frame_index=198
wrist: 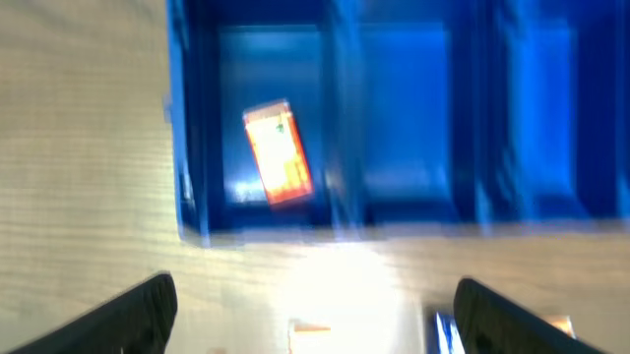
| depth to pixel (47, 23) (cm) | 23.8 |
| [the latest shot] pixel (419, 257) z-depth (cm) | 26.9 |
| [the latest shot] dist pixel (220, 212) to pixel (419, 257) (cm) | 16.8 |
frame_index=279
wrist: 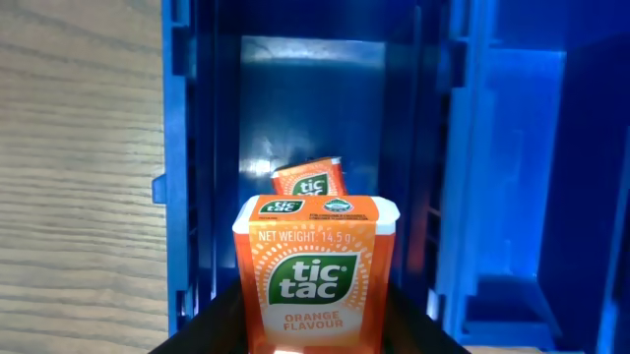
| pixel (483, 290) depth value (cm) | 18.5 |
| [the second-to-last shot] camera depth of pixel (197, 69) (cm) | 20.2 |
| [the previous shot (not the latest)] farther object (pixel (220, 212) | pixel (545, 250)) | pixel (545, 250) |
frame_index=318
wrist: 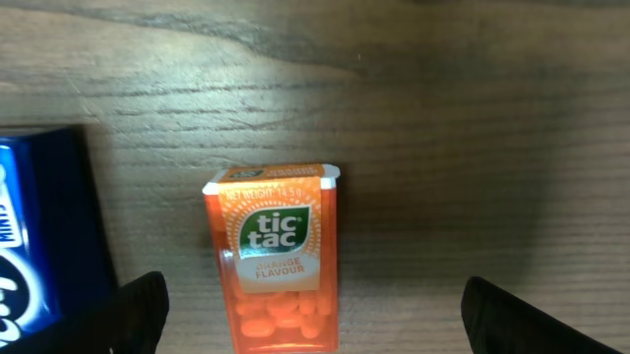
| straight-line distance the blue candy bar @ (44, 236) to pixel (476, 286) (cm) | 12.4 |
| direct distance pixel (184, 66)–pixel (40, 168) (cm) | 5.0 |
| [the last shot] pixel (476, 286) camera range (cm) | 8.6 |
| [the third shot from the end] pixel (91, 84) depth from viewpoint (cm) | 24.2 |
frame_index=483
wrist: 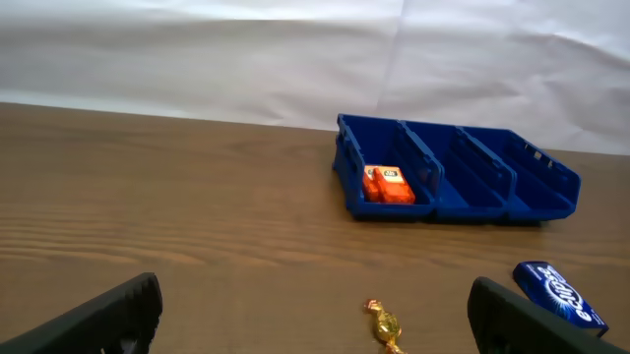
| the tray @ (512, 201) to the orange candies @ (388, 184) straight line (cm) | 15.5 |
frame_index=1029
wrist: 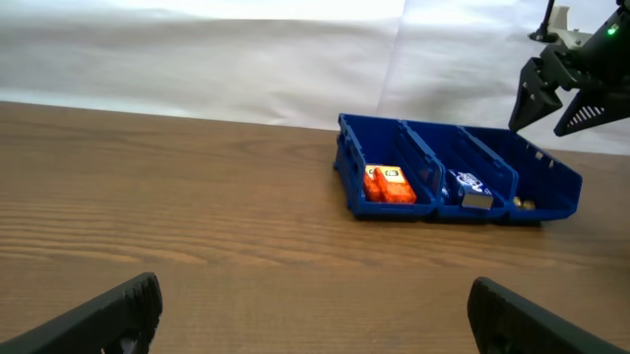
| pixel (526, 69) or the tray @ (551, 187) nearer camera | pixel (526, 69) |
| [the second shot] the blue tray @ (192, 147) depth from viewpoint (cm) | 10.0 |
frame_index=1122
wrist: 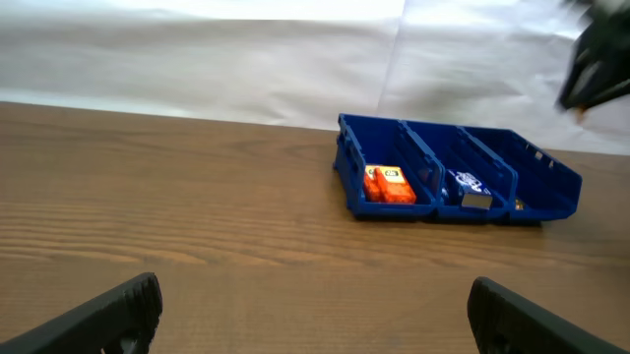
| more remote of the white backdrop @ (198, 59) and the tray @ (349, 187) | white backdrop |
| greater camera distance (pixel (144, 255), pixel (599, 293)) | pixel (599, 293) |
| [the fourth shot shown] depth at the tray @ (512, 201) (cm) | 39.1 |
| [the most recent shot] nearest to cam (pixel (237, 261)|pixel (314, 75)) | pixel (237, 261) |
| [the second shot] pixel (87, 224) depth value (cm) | 17.8 |
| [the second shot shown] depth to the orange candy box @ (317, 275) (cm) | 7.4 |
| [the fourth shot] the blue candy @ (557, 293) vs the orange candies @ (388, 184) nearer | blue candy |
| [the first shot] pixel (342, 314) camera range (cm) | 26.5 |
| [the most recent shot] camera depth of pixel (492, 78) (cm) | 57.0 |
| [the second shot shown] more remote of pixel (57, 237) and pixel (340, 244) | pixel (57, 237) |
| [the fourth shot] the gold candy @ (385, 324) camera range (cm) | 26.6 |
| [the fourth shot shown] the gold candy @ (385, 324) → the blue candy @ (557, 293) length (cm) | 17.6 |
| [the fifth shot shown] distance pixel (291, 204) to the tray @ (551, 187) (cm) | 34.6 |
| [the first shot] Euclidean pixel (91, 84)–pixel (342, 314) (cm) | 27.0 |
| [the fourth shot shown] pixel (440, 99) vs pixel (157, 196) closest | pixel (157, 196) |
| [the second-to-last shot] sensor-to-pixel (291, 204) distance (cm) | 40.6 |
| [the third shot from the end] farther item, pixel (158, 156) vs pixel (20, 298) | pixel (158, 156) |
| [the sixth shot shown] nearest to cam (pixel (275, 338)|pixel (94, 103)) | pixel (275, 338) |
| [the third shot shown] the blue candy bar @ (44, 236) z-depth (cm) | 9.3 |
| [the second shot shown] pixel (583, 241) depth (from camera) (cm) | 16.1 |
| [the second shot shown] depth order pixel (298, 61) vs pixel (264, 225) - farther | pixel (298, 61) |
